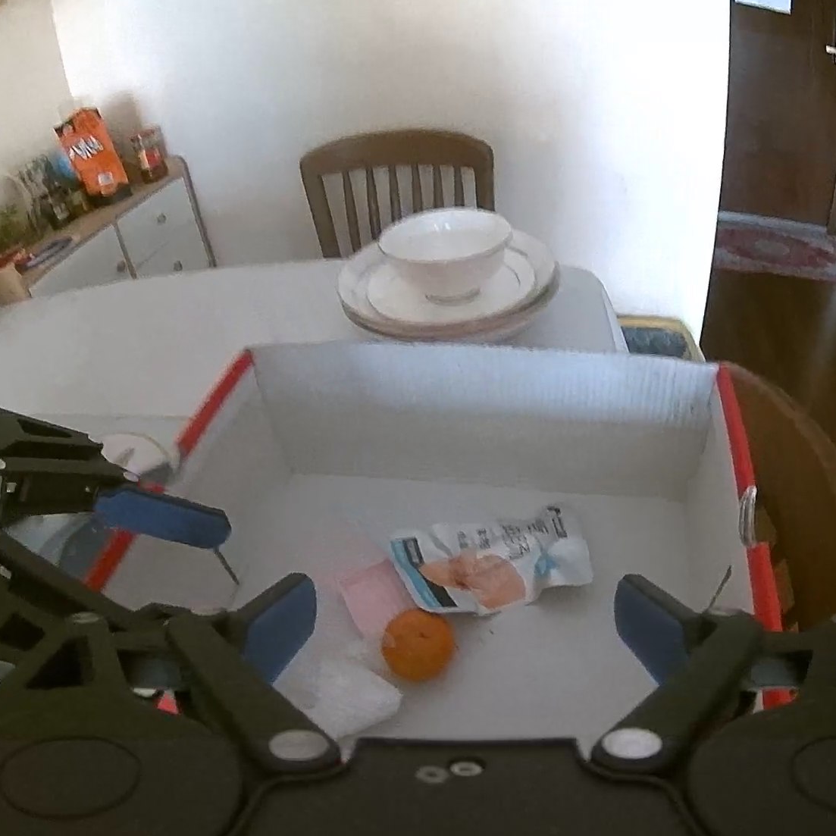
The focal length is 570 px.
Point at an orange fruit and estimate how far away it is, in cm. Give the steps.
Location: (418, 643)
Opposite edges: (383, 635), (452, 656)
Apparent span = √((452 − 383)² + (656 − 635)²) = 72 px
True span ≈ 3.5 cm
Distance = focal length × true span / apparent span = 570 × 3.5 / 72 = 27.7 cm
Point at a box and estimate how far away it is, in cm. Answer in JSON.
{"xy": [317, 444], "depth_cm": 36.7}
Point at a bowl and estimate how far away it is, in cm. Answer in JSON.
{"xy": [448, 253], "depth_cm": 47.6}
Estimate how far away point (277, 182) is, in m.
1.219
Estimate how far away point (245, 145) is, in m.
1.151
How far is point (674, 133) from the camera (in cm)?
100.1
